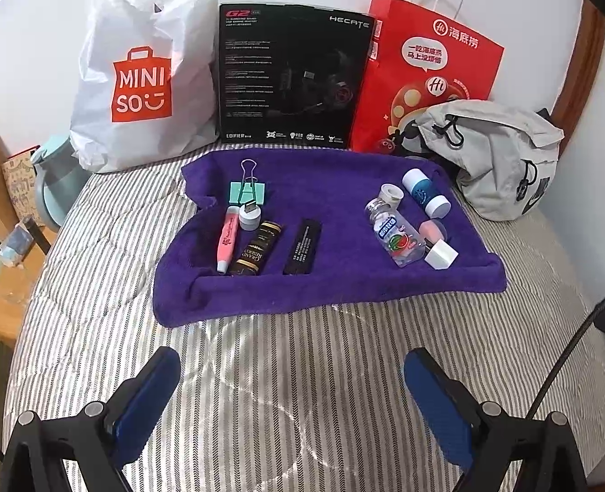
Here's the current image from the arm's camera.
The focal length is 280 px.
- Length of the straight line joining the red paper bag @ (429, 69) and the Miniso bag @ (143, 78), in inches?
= 15.2
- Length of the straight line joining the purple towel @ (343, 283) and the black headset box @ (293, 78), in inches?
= 11.9
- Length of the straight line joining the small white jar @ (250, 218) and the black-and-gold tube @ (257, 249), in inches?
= 1.4
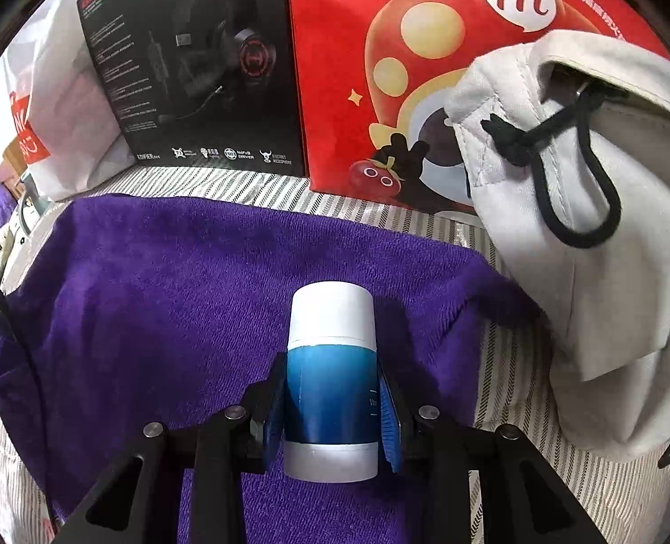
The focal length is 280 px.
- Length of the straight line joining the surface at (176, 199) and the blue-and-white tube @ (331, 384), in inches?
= 5.5
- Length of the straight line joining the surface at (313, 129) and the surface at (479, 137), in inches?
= 4.2
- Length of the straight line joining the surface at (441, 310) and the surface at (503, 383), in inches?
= 2.4
